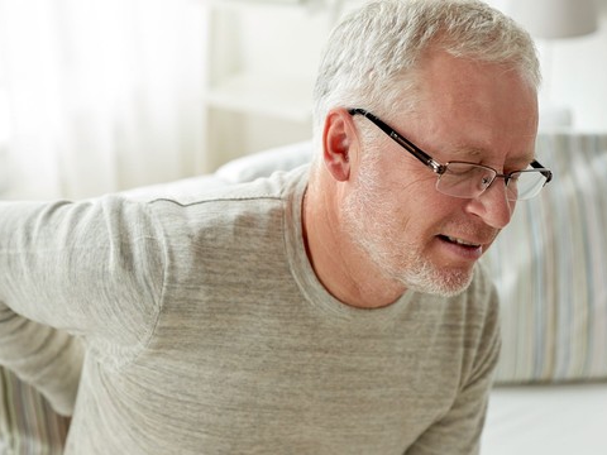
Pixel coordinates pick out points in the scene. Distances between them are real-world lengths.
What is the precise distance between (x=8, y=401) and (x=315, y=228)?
58 cm

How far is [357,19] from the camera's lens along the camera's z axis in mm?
1118

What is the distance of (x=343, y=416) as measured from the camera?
4.14 ft

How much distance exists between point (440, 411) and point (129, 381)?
42 cm

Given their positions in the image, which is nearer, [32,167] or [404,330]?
[404,330]

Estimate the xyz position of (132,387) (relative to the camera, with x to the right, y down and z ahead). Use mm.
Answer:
(-214, 200, 1209)

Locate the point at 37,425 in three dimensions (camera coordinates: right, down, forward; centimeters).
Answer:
(-40, 30, 146)

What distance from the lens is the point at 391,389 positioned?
1.28 meters

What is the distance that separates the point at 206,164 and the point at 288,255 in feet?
4.92

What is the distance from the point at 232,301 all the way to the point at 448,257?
261 millimetres

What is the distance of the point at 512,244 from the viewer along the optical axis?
187cm

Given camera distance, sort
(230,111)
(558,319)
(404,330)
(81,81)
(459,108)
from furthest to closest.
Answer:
(230,111)
(81,81)
(558,319)
(404,330)
(459,108)

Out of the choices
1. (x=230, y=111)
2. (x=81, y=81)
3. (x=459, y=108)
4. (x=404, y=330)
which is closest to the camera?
(x=459, y=108)

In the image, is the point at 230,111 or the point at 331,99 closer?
the point at 331,99

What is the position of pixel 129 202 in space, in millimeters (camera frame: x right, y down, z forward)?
(-213, -30, 1183)

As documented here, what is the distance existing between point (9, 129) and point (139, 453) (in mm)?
1116

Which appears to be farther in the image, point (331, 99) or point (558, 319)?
point (558, 319)

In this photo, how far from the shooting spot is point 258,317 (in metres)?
1.18

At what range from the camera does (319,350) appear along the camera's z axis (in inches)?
47.8

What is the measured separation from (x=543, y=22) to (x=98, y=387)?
4.36ft

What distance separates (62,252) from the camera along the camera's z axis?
1.13 m

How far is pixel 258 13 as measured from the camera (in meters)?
2.73

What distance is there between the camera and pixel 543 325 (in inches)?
72.9
